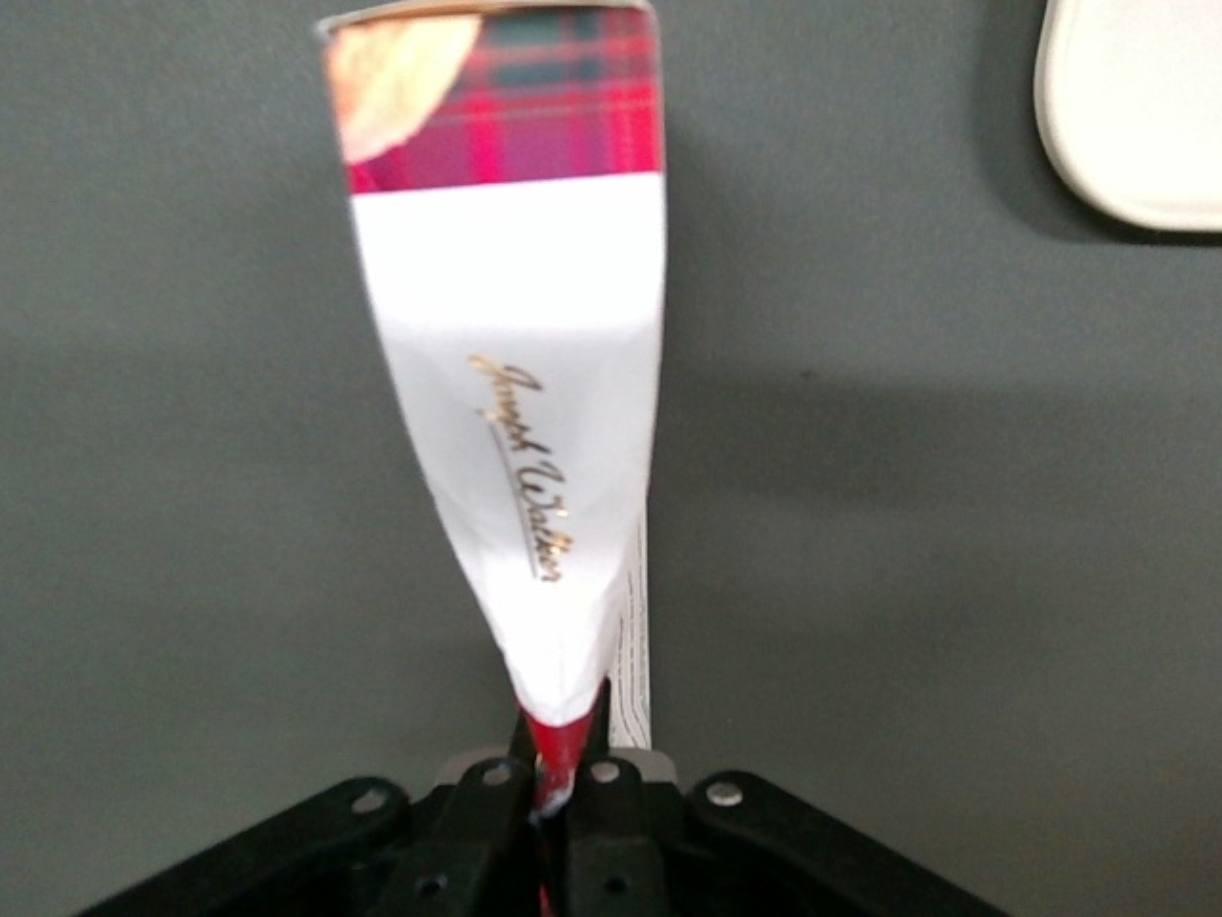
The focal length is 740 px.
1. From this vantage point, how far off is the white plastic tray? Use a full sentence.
Along the camera's viewing axis, the white plastic tray is 16.4 cm out.
